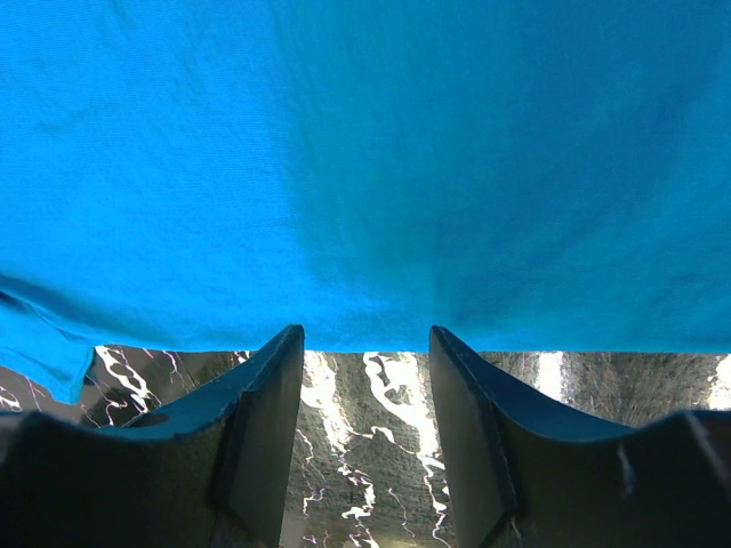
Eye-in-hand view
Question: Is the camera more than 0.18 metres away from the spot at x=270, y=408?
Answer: No

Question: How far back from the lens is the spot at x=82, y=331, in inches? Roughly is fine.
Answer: 9 inches

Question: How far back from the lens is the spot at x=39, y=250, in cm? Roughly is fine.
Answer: 21 centimetres

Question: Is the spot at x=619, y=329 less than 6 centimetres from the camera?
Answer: No

